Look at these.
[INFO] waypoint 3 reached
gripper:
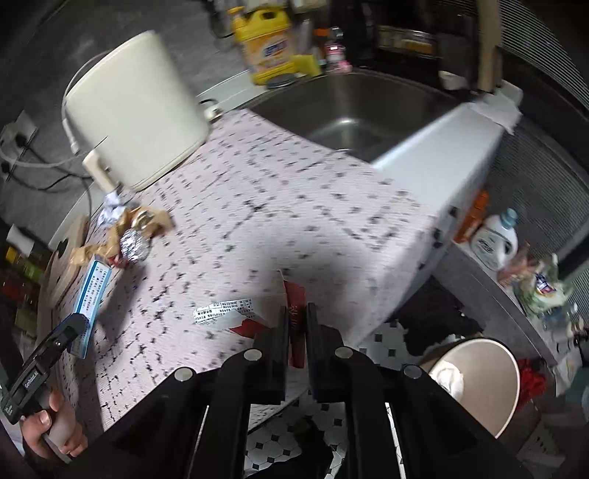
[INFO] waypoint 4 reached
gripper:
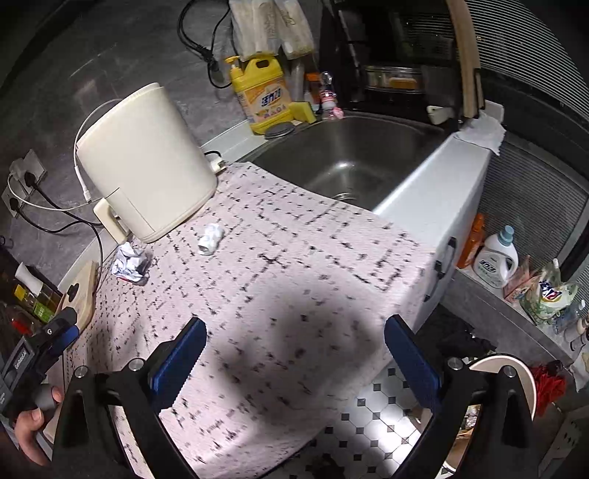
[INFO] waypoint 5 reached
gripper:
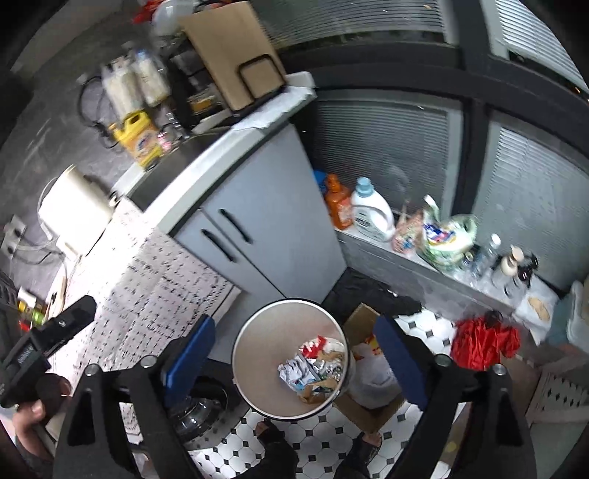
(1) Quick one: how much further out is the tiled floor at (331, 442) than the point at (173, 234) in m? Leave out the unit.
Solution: 0.324
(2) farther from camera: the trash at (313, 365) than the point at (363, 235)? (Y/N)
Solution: N
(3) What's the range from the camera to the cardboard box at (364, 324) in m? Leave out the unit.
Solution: 0.724
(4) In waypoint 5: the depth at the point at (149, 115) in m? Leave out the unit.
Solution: 0.636
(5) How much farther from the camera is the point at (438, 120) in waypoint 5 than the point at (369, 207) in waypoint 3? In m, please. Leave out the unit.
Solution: 0.198
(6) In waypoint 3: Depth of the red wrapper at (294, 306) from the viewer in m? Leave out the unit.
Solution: 0.131
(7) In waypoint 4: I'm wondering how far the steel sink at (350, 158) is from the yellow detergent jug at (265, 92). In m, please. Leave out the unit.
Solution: 0.296
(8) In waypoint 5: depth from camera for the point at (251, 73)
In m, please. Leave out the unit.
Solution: 0.428
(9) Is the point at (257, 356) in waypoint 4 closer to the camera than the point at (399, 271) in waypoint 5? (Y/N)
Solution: Y
